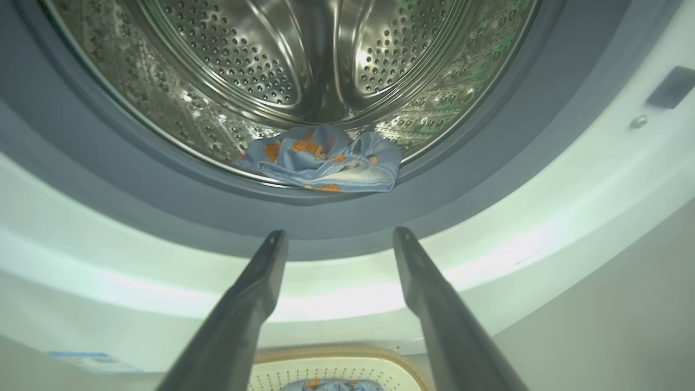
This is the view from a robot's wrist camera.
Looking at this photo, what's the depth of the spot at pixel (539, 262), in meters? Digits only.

0.199

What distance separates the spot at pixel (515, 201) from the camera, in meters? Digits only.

0.166

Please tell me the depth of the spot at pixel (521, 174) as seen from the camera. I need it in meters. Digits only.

0.146

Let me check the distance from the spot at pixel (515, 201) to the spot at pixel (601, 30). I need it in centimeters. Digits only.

9.7

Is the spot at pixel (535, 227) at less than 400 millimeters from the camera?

yes

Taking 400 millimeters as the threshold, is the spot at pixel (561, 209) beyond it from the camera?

no

